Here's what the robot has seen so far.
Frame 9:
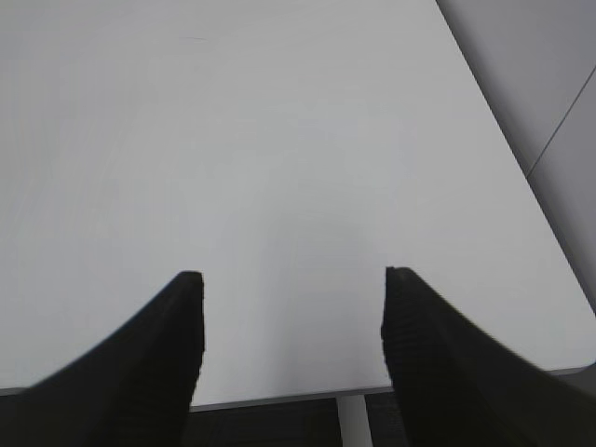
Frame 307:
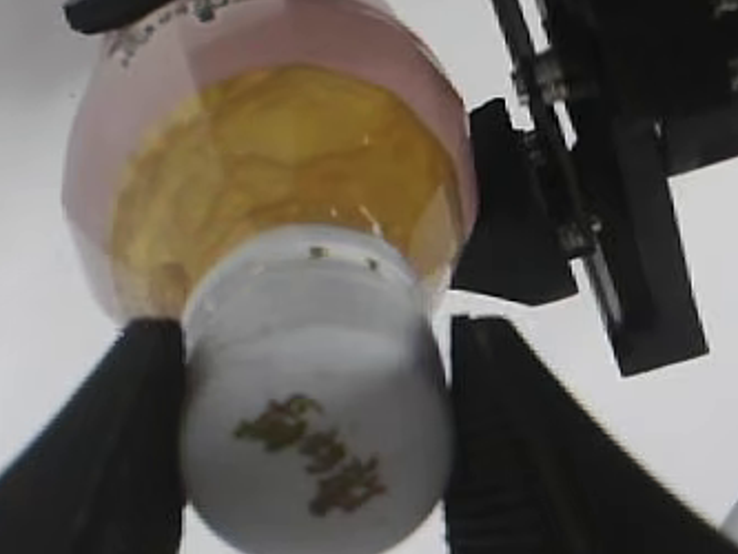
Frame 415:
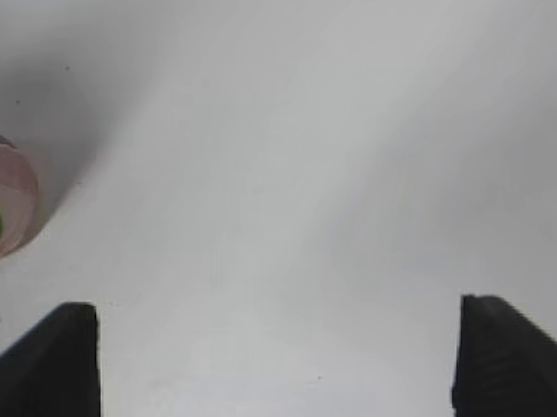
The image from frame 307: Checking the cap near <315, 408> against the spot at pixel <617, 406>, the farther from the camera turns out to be the spot at pixel <617, 406>.
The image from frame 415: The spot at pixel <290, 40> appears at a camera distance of 324 millimeters.
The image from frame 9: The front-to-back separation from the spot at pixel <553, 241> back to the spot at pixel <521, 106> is 94 millimeters.
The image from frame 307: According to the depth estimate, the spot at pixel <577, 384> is 537 millimeters from the camera.
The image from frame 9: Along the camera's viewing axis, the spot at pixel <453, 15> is 638 millimeters out.
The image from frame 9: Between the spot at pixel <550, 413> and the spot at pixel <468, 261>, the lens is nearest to the spot at pixel <550, 413>.
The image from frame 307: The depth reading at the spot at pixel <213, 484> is 109 millimeters.
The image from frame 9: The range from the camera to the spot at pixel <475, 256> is 391 millimeters.
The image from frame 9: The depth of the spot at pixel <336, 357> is 336 millimeters.
